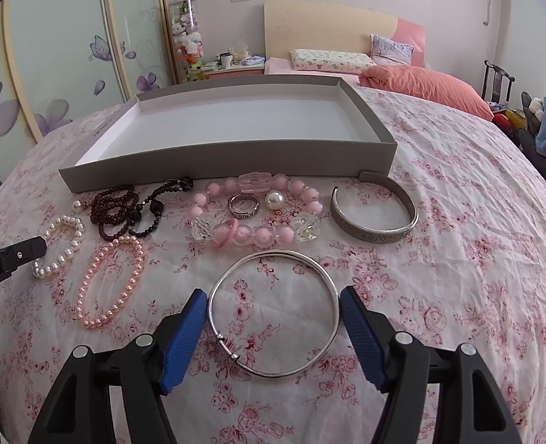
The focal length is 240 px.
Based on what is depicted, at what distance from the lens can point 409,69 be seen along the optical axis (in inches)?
35.70

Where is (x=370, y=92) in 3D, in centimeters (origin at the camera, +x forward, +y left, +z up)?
(34.4, -16.7, 22.4)

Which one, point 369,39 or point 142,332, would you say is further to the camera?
point 369,39

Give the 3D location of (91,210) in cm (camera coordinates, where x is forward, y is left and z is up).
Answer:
(16.8, 16.2, 1.2)

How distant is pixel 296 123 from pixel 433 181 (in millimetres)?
158

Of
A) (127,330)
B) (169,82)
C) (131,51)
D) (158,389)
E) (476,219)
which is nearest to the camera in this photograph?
(158,389)

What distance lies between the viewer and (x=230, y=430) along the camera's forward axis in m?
0.076

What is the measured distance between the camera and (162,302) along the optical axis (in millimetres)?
121

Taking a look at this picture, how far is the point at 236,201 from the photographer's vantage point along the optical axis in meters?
0.171

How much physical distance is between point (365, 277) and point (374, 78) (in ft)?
4.275

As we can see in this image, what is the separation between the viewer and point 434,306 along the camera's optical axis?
0.111 m

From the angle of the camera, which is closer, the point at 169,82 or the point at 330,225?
the point at 330,225

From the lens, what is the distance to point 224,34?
1.604 meters

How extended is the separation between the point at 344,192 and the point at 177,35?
216.4 centimetres

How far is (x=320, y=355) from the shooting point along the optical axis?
101 millimetres

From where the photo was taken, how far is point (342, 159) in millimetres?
172

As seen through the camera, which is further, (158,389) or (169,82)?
(169,82)

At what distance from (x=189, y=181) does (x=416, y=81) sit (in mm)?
1182

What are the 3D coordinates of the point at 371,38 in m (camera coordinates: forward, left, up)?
(1.472, -0.842, 1.583)

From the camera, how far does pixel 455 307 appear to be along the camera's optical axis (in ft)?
0.354

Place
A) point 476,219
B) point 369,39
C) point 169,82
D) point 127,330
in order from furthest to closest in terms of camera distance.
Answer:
point 169,82
point 369,39
point 476,219
point 127,330

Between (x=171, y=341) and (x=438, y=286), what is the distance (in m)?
0.148

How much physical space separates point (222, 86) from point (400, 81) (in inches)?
38.25
